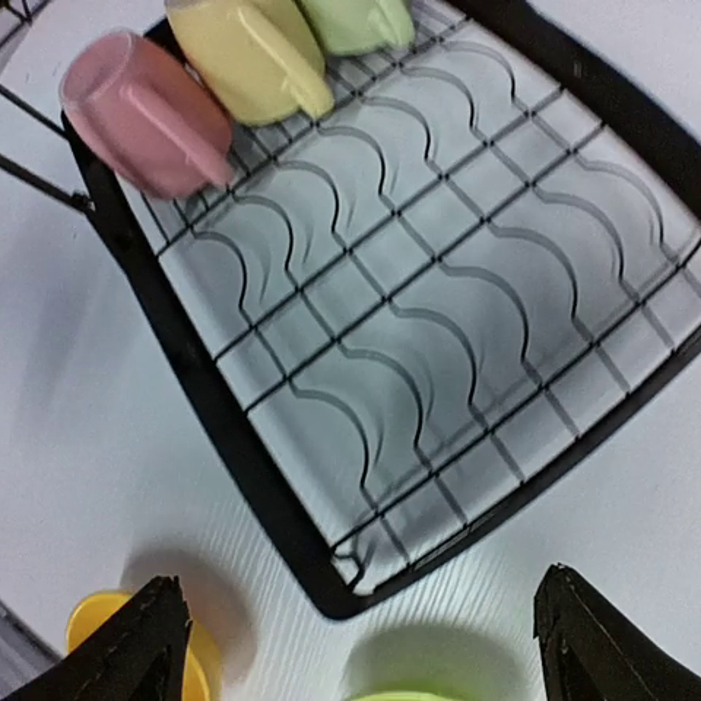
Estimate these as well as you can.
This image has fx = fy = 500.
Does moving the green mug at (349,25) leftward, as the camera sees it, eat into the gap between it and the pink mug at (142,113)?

Yes

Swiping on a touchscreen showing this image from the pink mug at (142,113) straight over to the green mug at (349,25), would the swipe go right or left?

Right

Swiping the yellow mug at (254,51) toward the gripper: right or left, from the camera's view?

Right

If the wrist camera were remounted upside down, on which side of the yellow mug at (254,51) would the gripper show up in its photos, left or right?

Left

